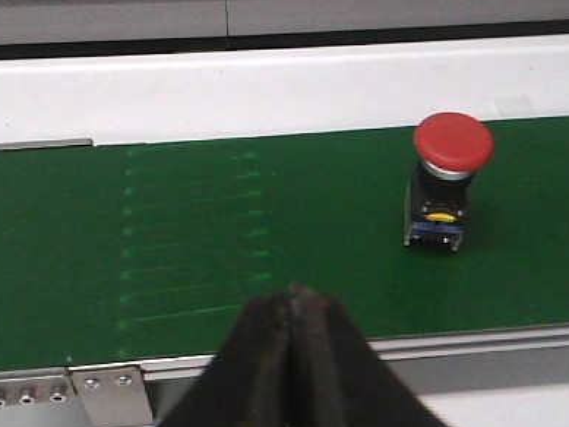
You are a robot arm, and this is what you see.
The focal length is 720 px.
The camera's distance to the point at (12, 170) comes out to 42.5 cm.
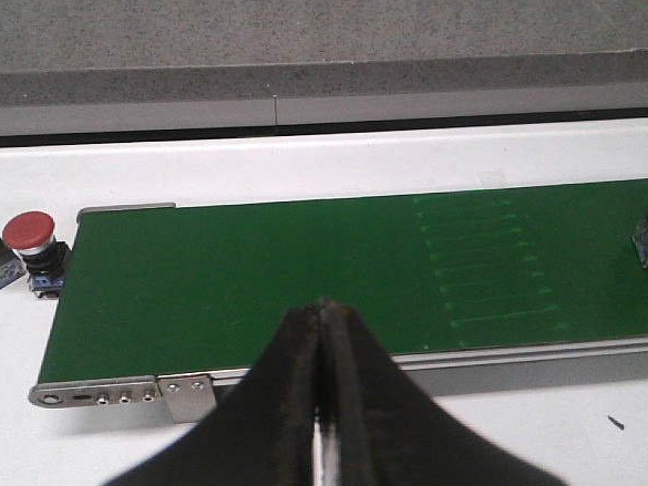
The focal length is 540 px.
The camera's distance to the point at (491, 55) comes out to 55.2 cm.
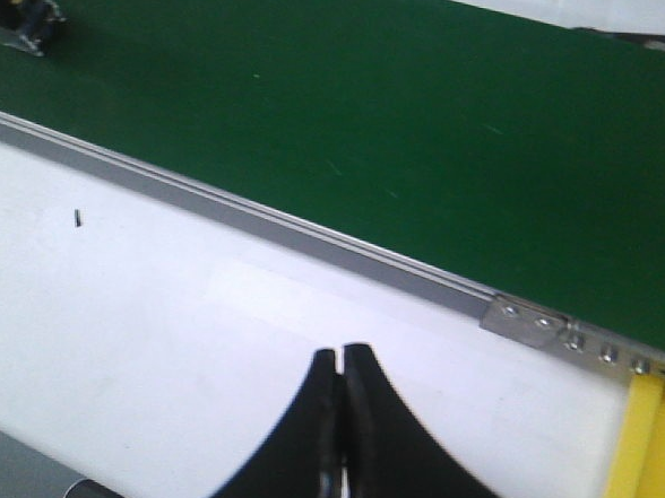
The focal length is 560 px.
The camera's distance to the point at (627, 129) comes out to 27.5 cm.
